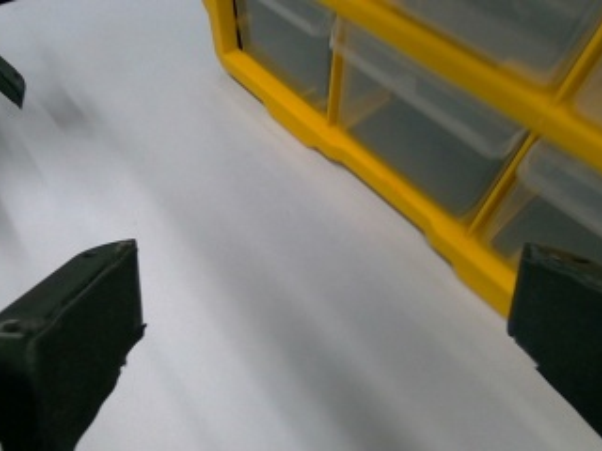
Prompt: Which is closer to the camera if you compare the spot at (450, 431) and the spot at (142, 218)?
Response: The spot at (450, 431)

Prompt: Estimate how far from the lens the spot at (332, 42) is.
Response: Approx. 23.7 centimeters

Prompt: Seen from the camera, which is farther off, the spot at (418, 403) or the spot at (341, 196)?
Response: The spot at (341, 196)

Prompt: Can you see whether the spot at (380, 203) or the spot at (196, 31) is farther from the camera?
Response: The spot at (196, 31)

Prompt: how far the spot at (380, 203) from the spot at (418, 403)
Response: Approx. 13.0 centimeters

